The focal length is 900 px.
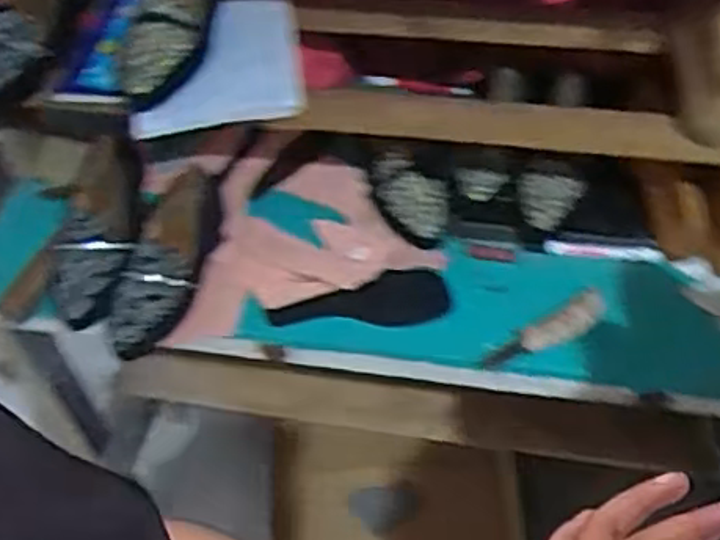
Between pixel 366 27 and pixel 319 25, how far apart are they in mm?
50

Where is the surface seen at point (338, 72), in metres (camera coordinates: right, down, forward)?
(-0.028, -0.249, 1.149)

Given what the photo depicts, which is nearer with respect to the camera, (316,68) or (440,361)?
(440,361)

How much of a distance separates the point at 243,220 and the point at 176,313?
0.179 m

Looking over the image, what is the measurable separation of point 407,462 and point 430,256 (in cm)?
59.4

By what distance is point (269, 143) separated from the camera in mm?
1104

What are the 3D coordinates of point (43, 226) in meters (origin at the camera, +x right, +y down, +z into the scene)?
(-0.386, -0.052, 1.113)

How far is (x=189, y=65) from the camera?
0.862m

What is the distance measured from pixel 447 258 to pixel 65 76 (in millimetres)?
438

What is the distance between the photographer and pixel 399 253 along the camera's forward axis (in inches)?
39.55

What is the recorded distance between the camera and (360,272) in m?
0.983

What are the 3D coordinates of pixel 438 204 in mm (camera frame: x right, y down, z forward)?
(88, -73, 1015)

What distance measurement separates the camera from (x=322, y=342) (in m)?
0.954

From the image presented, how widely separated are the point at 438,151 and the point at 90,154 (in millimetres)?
425

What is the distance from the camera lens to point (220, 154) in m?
1.108

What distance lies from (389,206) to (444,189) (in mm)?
65

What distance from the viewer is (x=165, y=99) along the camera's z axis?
0.847 meters

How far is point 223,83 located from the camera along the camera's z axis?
34.13 inches

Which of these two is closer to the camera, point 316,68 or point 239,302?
point 239,302

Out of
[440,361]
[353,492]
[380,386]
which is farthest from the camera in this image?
[353,492]

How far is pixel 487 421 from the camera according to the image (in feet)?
4.259

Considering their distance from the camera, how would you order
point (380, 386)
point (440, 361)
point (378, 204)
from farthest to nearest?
1. point (380, 386)
2. point (378, 204)
3. point (440, 361)
